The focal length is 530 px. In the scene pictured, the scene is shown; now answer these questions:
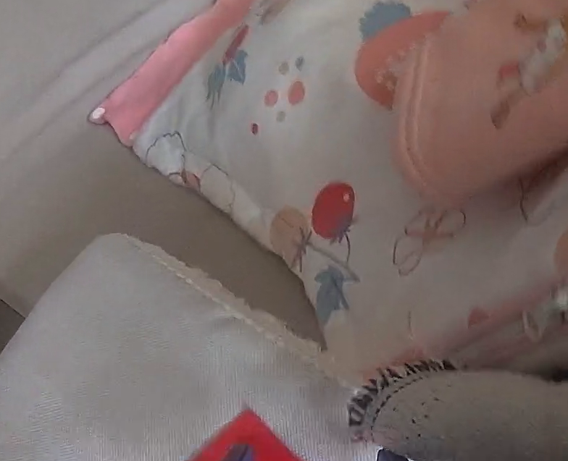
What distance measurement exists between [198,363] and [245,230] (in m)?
0.117

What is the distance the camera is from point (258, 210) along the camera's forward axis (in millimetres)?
296

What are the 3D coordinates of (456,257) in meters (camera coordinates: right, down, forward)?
(0.062, 0.009, 0.189)

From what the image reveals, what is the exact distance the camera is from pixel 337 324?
258mm

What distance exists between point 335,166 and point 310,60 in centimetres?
5.7

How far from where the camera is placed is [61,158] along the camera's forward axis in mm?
373

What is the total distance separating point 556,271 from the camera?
0.121m

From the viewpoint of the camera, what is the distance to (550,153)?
145 millimetres

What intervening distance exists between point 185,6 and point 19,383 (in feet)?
1.123

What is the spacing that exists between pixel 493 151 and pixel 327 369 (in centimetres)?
9.5

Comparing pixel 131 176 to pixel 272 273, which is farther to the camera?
pixel 131 176

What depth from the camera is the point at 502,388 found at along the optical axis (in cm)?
11.3

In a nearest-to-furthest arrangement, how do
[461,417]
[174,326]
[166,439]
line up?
[461,417] < [166,439] < [174,326]

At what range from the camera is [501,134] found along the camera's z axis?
15.3cm

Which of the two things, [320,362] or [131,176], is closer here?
[320,362]

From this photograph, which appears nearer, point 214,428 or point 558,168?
point 558,168

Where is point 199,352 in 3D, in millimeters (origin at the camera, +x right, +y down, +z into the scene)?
(-32, 45, 197)

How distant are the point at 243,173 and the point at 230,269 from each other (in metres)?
0.054

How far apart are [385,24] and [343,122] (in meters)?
0.059

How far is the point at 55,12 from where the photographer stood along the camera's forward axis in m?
0.485

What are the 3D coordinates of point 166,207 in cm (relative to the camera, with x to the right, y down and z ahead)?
(-7.2, -1.6, 32.9)

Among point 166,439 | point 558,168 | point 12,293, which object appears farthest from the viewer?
point 12,293

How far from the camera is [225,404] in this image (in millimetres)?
184
